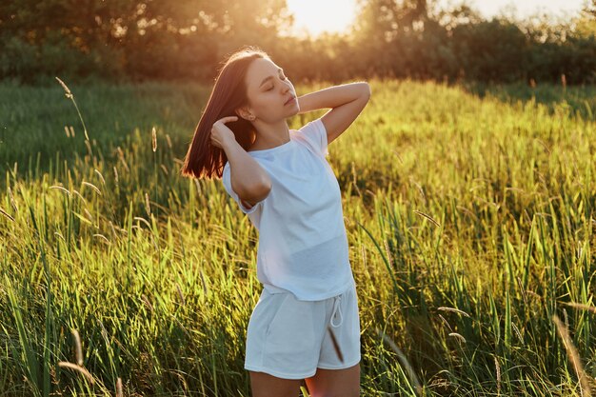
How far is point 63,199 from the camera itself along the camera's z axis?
4.45 meters

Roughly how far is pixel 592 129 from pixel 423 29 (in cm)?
1795

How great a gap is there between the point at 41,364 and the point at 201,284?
31.7 inches

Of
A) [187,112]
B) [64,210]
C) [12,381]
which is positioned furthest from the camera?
[187,112]

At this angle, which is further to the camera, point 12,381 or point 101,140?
point 101,140

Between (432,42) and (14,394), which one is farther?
(432,42)

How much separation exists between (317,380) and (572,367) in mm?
1109

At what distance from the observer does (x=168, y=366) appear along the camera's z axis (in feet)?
8.89

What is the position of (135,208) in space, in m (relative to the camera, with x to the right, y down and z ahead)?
(-1.25, 0.08, 4.89)

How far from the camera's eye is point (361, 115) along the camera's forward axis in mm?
10984

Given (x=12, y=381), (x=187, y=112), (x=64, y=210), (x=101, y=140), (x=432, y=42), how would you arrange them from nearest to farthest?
(x=12, y=381), (x=64, y=210), (x=101, y=140), (x=187, y=112), (x=432, y=42)

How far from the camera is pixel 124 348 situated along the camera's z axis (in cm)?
254

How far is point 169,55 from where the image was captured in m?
22.0

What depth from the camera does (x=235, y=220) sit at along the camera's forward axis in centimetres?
409

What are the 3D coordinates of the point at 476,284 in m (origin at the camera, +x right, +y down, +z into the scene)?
(0.88, 0.42, 3.15)

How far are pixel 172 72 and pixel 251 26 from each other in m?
5.63

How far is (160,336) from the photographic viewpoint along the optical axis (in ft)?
8.74

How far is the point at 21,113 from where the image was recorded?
31.1ft

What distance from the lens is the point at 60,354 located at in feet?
8.34

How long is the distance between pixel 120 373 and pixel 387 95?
1157 cm

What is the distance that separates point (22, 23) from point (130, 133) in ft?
48.6

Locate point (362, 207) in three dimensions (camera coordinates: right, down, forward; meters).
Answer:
(0.48, 0.06, 4.70)
